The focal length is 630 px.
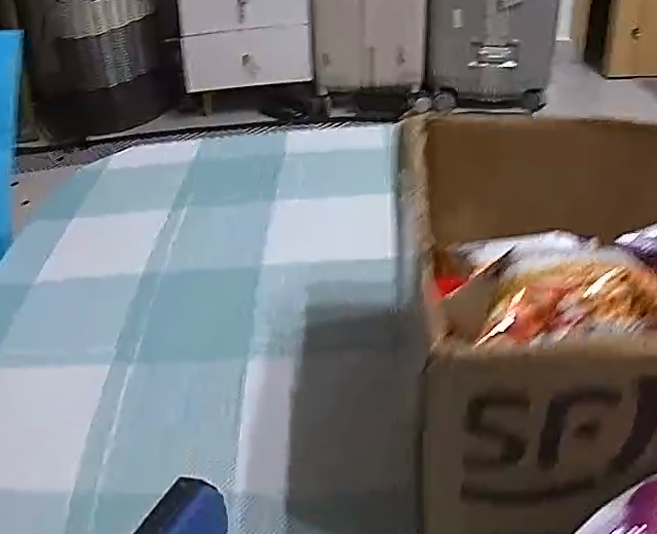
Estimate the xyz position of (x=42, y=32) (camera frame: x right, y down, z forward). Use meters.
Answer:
(-1.252, -0.967, 2.346)

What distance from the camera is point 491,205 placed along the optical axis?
1.174 ft

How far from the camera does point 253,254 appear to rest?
483mm

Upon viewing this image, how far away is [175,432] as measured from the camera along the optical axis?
346 millimetres

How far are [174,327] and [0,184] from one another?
298 millimetres

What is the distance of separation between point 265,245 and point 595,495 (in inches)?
13.27

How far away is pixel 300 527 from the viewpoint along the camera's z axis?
290 mm

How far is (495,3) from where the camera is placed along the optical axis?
2.228m

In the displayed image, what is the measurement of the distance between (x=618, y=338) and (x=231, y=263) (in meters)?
0.349

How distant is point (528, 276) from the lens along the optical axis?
0.864 ft

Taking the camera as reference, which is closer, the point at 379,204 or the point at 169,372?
the point at 169,372

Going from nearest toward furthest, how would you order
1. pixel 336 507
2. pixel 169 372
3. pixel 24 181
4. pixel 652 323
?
pixel 652 323
pixel 336 507
pixel 169 372
pixel 24 181

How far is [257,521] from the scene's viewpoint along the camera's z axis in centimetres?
29.4

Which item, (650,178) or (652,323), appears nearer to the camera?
(652,323)

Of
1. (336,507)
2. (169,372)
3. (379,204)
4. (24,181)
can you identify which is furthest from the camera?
(24,181)

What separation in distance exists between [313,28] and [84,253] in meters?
1.988

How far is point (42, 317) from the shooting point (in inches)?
17.48

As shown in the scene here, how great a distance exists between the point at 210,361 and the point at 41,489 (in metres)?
0.134

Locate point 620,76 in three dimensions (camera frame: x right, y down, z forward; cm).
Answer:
(145.4, -101.3, 290.7)

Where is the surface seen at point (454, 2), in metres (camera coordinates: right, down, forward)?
(0.433, -1.011, 2.230)

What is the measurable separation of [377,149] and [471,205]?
0.897 feet

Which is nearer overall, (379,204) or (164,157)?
(379,204)

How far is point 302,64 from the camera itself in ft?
7.751
